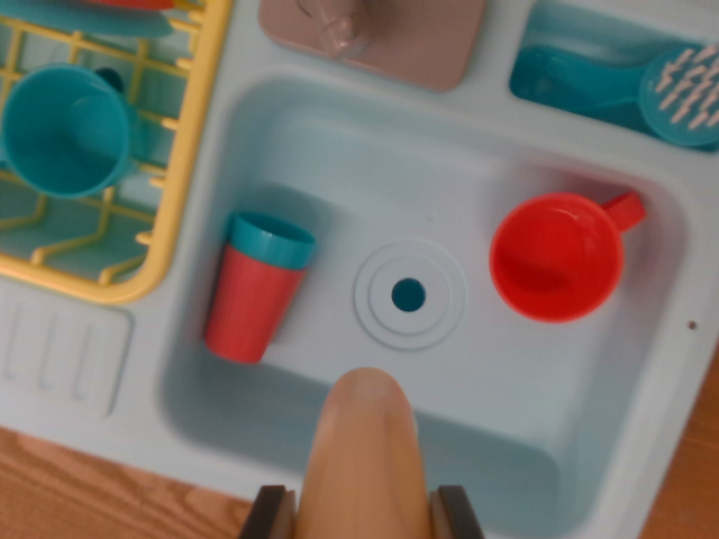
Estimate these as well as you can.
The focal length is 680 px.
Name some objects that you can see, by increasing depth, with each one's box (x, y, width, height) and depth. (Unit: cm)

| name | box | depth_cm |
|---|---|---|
| teal brush | [510, 45, 209, 102] | 27.2 |
| red and teal cup | [204, 212, 112, 152] | 31.9 |
| red cup | [204, 245, 102, 119] | 32.6 |
| teal cup | [0, 64, 139, 134] | 34.5 |
| yellow dish rack | [0, 0, 234, 304] | 34.5 |
| red cup | [490, 192, 156, 130] | 34.5 |
| toy sink | [0, 0, 719, 539] | 35.3 |

